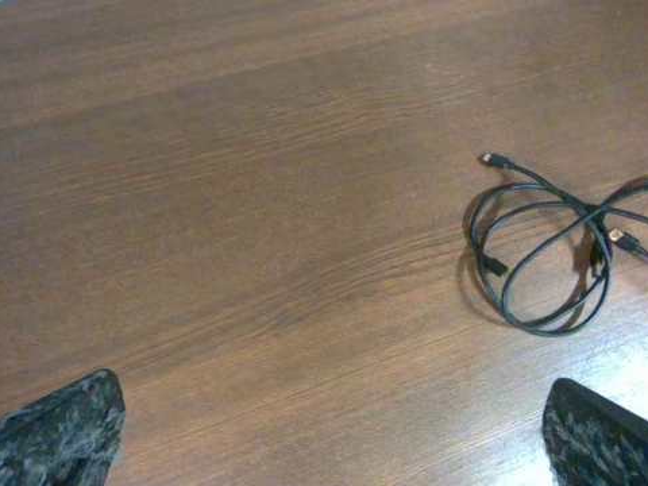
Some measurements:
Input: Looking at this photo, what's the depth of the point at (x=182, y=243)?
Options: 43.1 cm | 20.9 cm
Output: 43.1 cm
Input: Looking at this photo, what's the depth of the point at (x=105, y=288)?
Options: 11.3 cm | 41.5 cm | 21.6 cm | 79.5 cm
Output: 41.5 cm
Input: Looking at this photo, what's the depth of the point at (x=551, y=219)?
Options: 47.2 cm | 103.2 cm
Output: 47.2 cm
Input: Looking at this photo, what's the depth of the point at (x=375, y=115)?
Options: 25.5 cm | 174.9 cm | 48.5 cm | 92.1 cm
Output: 48.5 cm
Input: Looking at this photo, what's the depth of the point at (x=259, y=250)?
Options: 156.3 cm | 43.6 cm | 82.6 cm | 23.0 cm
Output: 43.6 cm
